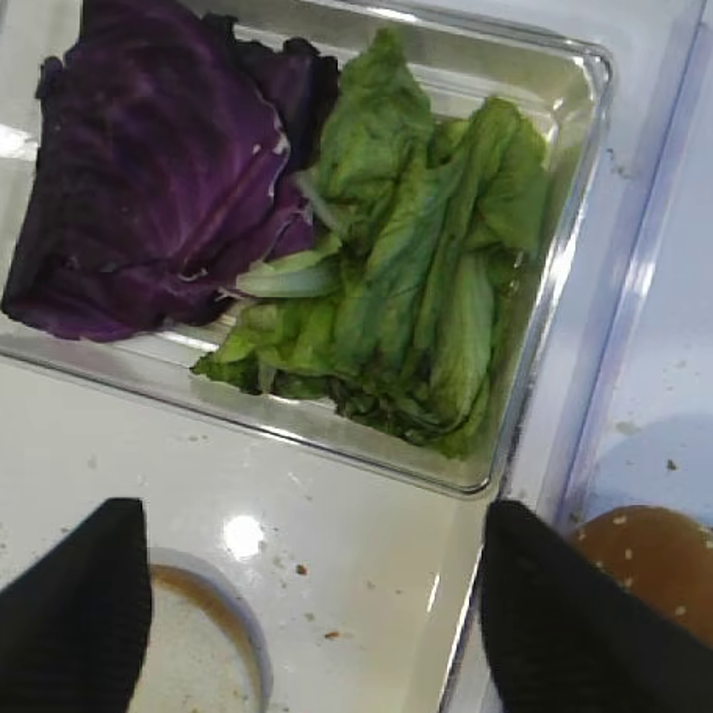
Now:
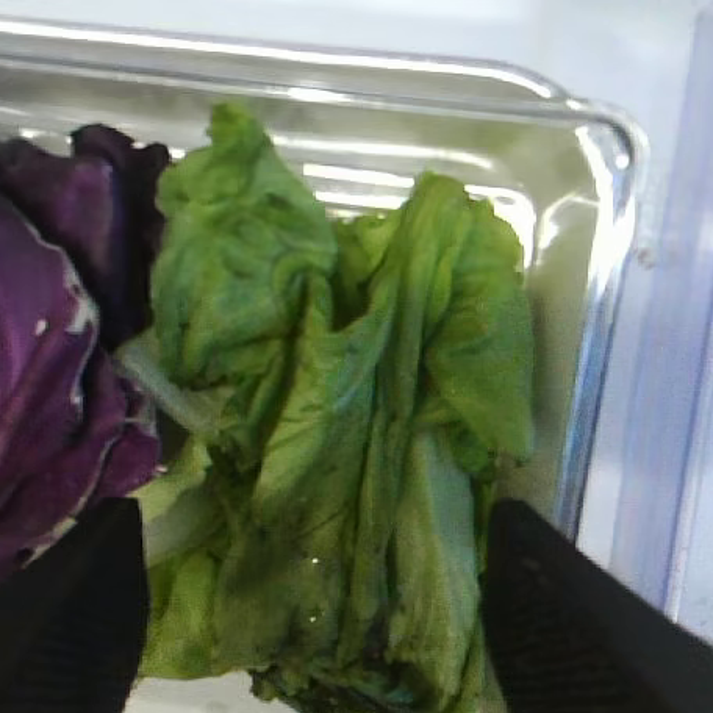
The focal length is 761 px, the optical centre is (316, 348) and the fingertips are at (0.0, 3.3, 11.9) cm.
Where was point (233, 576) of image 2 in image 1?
[346, 312]
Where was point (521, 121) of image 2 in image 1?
[551, 53]
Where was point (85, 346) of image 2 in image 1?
[280, 163]
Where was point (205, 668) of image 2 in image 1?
[323, 365]
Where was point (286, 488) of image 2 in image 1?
[387, 260]
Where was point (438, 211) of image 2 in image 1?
[498, 116]
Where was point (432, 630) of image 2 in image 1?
[458, 374]
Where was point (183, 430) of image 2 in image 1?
[325, 227]
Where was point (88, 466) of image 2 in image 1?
[269, 238]
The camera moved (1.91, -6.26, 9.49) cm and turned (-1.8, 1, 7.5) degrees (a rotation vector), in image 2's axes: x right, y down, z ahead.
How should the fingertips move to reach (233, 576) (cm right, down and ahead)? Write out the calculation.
In image 1: (346, 312)
Lens distortion: small
Without the rotation = (346, 312) rotated by (1.8, -1, -7.5) degrees = (326, 285)
Shift in y = 285 − 576 = -291 px
Pixels from centre = 285 − 348 = -63 px
Depth = (focal length × move down − pixels from centre × move ahead) / shift = (761 × (-6.26) − (-63) × 9.49) / (-291) = (-4763.86 − (-597.87)) / (-291) = -4165.99 / (-291) = 14.3 cm
Right of the camera = (x − centre x) × depth / focal length = (233 − 316) × 14.3 / 761 = -1.6 cm
Down from the camera = (y − centre y) × depth / focal length = (576 − 348) × 14.3 / 761 = 4.3 cm
From the fingertips = (right, down, depth) − fingertips = (-1.6, 4.3, 14.3) − (0.0, 3.3, 11.9) = (-1.6, 1.0, 2.4) cm
If I closed now, would that point be between the fingertips? no
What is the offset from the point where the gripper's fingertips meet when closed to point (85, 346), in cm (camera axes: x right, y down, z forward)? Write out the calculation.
In image 1: (280, 163)
Lens distortion: small
Without the rotation = (280, 163) rotated by (1.8, -1, -7.5) degrees = (241, 145)
Shift in y = 145 − 346 = -201 px
Pixels from centre = 145 − 348 = -203 px
Depth = (focal length × move down − pixels from centre × move ahead) / shift = (761 × (-6.26) − (-203) × 9.49) / (-201) = (-4763.86 − (-1926.47)) / (-201) = -2837.39 / (-201) = 14.1 cm
Right of the camera = (x − centre x) × depth / focal length = (85 − 316) × 14.1 / 761 = -4.3 cm
Down from the camera = (y − centre y) × depth / focal length = (346 − 348) × 14.1 / 761 = 0.0 cm
From the fingertips = (right, down, depth) − fingertips = (-4.3, 0.0, 14.1) − (0.0, 3.3, 11.9) = (-4.3, -3.3, 2.2) cm
If I closed now, would that point be between the fingertips? no
